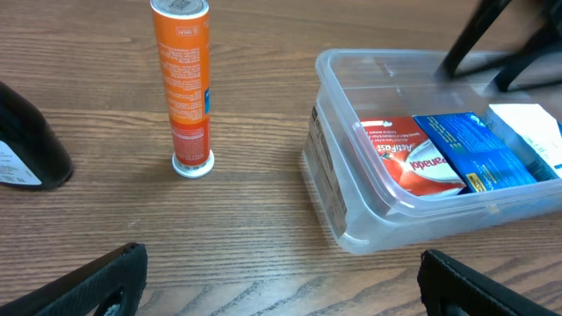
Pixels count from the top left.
How far off is the container near x=379, y=82 from the hand's fingertips in meters?

0.206

